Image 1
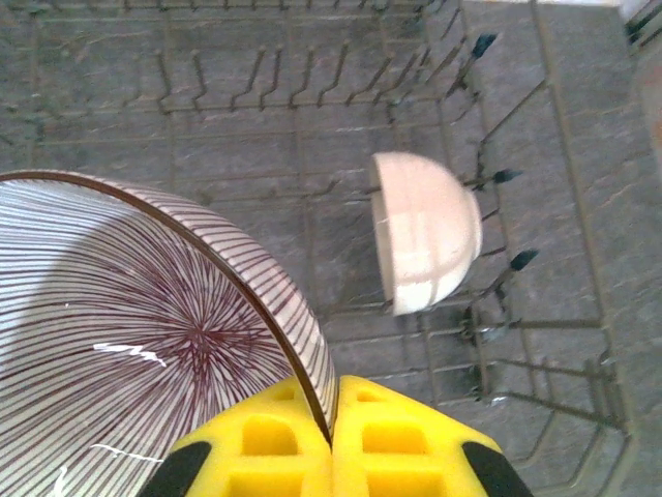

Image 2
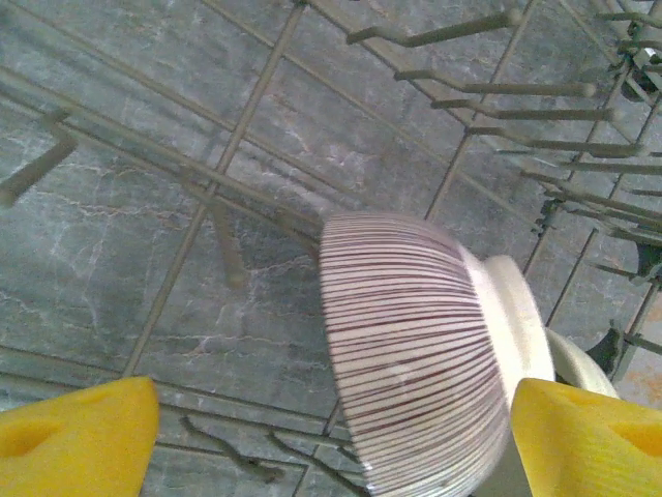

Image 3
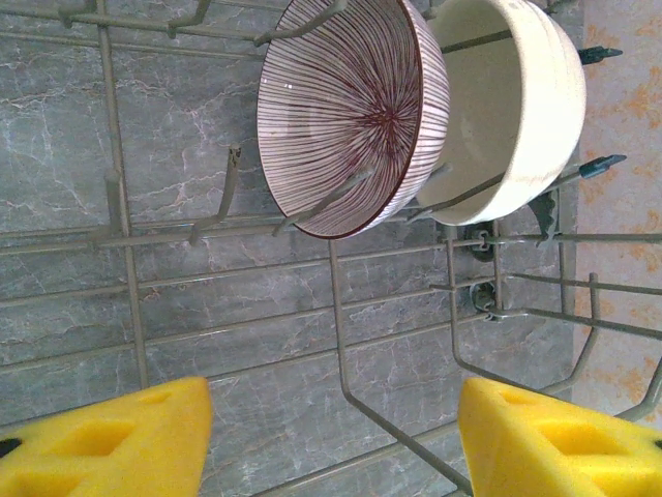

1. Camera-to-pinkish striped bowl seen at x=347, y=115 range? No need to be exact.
22 centimetres
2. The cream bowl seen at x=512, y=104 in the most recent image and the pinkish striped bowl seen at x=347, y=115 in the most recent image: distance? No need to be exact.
9 centimetres
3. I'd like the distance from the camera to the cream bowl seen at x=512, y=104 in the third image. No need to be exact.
22 centimetres
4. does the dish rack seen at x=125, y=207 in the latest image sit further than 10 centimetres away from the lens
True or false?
True
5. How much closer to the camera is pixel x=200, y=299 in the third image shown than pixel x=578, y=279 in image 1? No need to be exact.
15 centimetres
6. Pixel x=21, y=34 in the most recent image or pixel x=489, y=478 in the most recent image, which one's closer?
Pixel x=489, y=478 in the most recent image
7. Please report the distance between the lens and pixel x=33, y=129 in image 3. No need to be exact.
21 centimetres
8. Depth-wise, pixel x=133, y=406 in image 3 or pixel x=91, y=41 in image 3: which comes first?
Pixel x=133, y=406 in image 3
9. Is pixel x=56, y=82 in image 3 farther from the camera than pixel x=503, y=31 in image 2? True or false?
False
